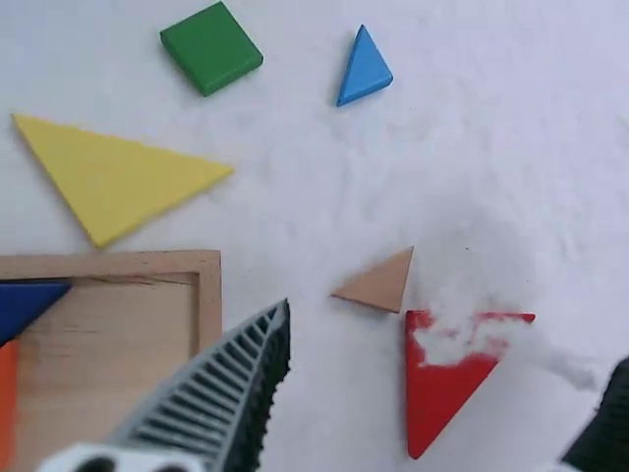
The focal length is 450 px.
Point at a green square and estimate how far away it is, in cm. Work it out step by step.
Pixel: (208, 43)
Endpoints: (180, 66), (242, 30)
Span in pixels = sqrt((242 - 180)^2 + (66 - 30)^2) = 72 px
Real span ≈ 3.3 cm
Depth = focal length * real span / span in pixels = 450 * 3.3 / 72 = 20.6 cm
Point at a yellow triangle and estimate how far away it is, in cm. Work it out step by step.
Pixel: (116, 182)
Endpoints: (98, 246), (123, 140)
Span in pixels = sqrt((123 - 98)^2 + (246 - 140)^2) = 109 px
Real span ≈ 4.6 cm
Depth = focal length * real span / span in pixels = 450 * 4.6 / 109 = 19.0 cm
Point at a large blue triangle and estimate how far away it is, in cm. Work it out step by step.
Pixel: (368, 74)
Endpoints: (348, 64), (392, 77)
Span in pixels = sqrt((392 - 348)^2 + (77 - 64)^2) = 46 px
Real span ≈ 2.2 cm
Depth = focal length * real span / span in pixels = 450 * 2.2 / 46 = 21.5 cm
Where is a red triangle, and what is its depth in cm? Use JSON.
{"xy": [437, 388], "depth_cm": 20.0}
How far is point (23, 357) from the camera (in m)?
0.17
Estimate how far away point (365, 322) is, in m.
0.20
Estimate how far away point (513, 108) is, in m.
0.23
